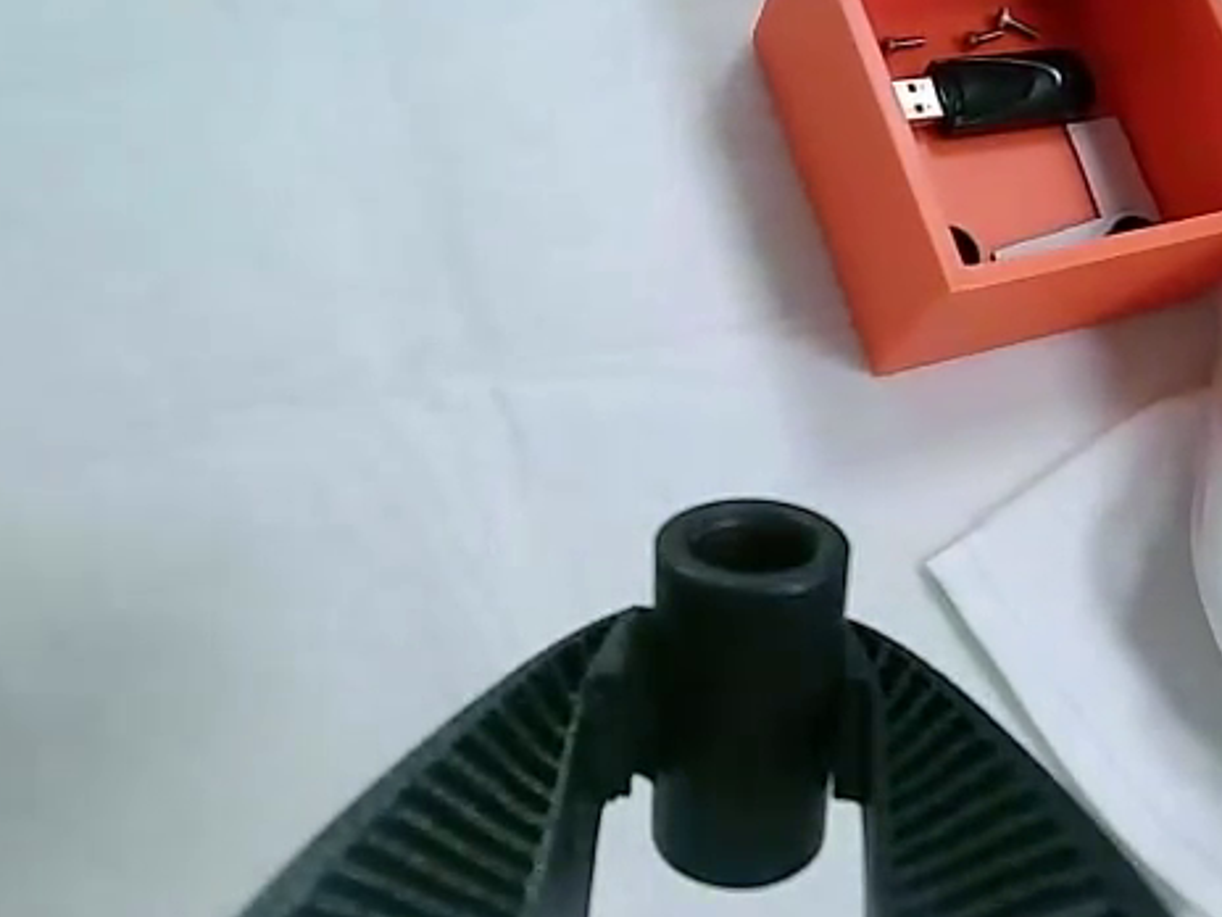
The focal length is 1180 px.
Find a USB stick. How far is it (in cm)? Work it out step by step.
Position in the image: (999, 93)
Edge pixels: (990, 56), (996, 130)
Apparent span = √((996 − 990)² + (130 − 56)²) = 74 px
Real span ≈ 1.9 cm
Depth = focal length × real span / apparent span = 1180 × 1.9 / 74 = 30.3 cm
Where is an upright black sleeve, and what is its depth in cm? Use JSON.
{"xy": [746, 757], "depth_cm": 13.1}
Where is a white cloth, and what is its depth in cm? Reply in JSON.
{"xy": [1207, 641], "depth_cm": 29.1}
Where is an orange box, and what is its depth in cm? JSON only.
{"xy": [1020, 285], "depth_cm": 25.8}
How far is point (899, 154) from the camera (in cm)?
25.7
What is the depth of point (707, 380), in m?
0.284
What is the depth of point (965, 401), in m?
0.298
